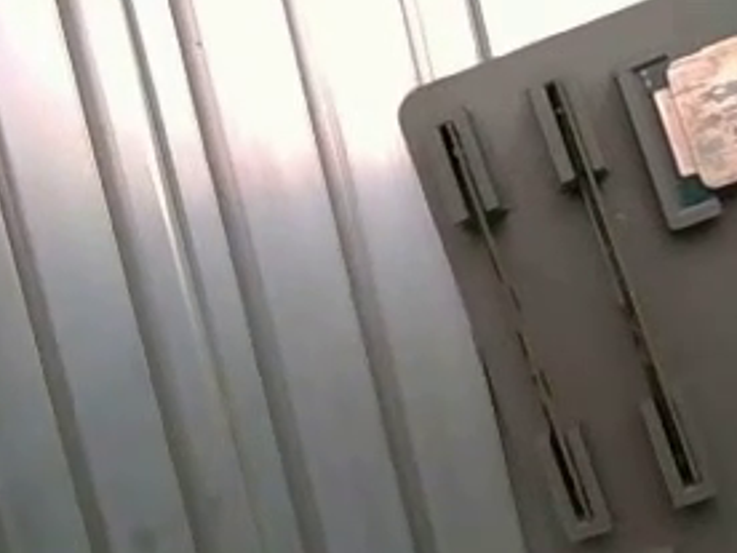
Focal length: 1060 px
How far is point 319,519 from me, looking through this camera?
~14.9 inches
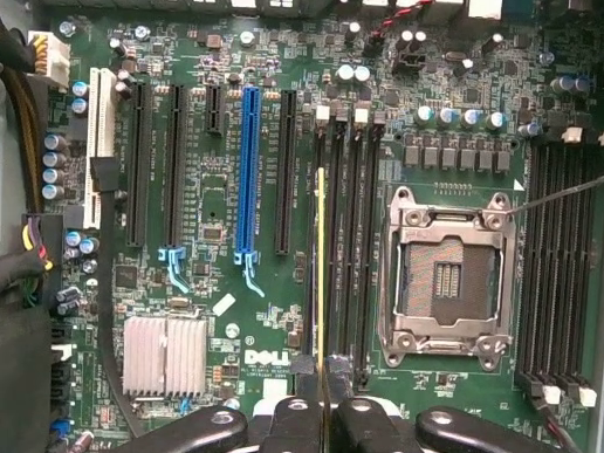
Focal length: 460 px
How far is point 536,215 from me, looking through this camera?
~10.3 inches
